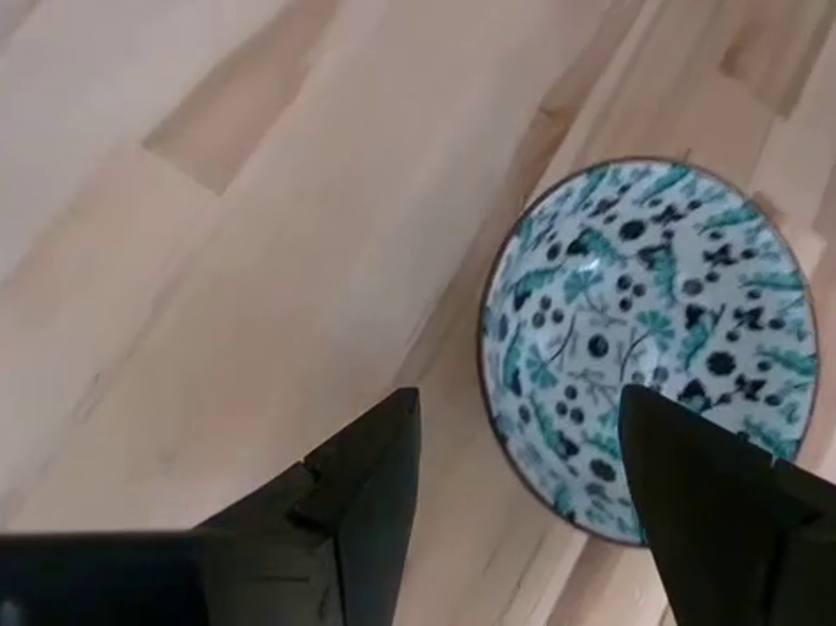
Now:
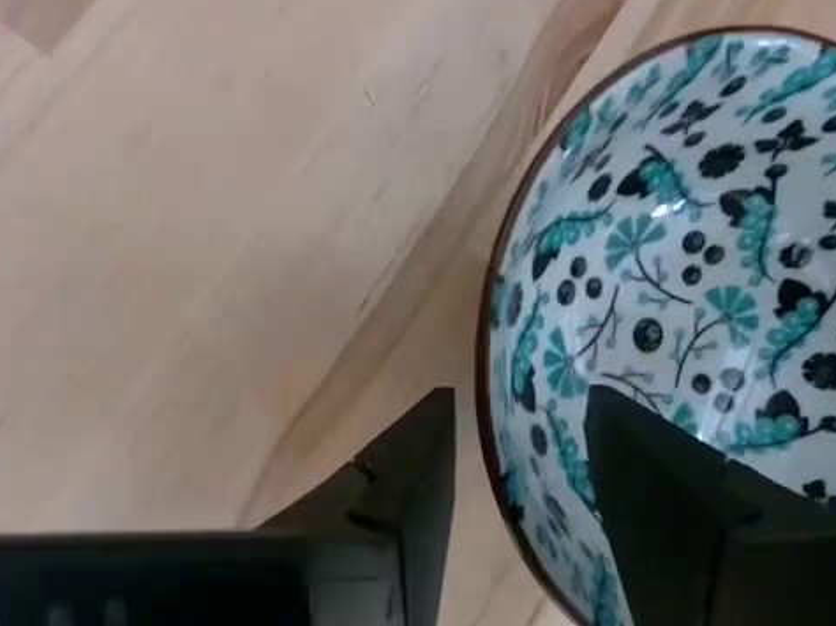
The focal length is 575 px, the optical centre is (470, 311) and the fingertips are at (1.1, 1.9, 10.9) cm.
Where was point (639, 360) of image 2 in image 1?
[593, 363]
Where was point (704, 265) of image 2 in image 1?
[633, 297]
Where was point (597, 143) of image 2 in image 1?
[543, 228]
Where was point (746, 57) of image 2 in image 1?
[626, 174]
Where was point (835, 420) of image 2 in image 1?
[727, 395]
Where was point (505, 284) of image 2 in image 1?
[492, 313]
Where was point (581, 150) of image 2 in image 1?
[532, 235]
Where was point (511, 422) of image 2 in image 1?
[505, 405]
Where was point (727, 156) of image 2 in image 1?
[636, 226]
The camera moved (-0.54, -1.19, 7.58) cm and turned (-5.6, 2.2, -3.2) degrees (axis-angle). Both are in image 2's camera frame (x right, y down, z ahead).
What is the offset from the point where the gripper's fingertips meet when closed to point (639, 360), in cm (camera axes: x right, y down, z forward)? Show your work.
Match in image 1: (593, 363)
Lens distortion: small
Corrected for the turn = (593, 363) rotated by (5.6, -2.2, 3.2) degrees = (568, 313)
Shift in x = 568 - 639 = -71 px
Pixels from centre = 568 - 470 = 98 px
Depth = (focal length · move right - pixels from centre · move ahead) / shift = (575 · (-0.54) - 98 · 7.58) / (-71) = (-310.5 - 742.84) / (-71) = -1053.34 / (-71) = 14.8 cm
Right of the camera = (x - centre x) · depth / focal length = (639 - 470) · 14.8 / 575 = 4.3 cm
Down from the camera = (y - centre y) · depth / focal length = (360 - 311) · 14.8 / 575 = 1.3 cm
Offset = (right, down, depth) - fingertips = (4.3, 1.3, 14.8) - (1.1, 1.9, 10.9) = (3.2, -0.6, 3.9) cm
If I closed now, would that point be between the fingertips? no
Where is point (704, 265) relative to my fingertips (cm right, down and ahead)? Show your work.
Match in image 1: (633, 297)
Lens distortion: small
Corrected for the turn = (633, 297) rotated by (5.6, -2.2, 3.2) degrees = (612, 249)
Shift in x = 612 - 704 = -92 px
Pixels from centre = 612 - 470 = 142 px
Depth = (focal length · move right - pixels from centre · move ahead) / shift = (575 · (-0.54) - 142 · 7.58) / (-92) = (-310.5 - 1076.36) / (-92) = -1386.86 / (-92) = 15.1 cm
Right of the camera = (x - centre x) · depth / focal length = (704 - 470) · 15.1 / 575 = 6.1 cm
Down from the camera = (y - centre y) · depth / focal length = (265 - 311) · 15.1 / 575 = -1.2 cm
Offset = (right, down, depth) - fingertips = (6.1, -1.2, 15.1) - (1.1, 1.9, 10.9) = (5.0, -3.1, 4.2) cm
If I closed now, would that point be between the fingertips? no
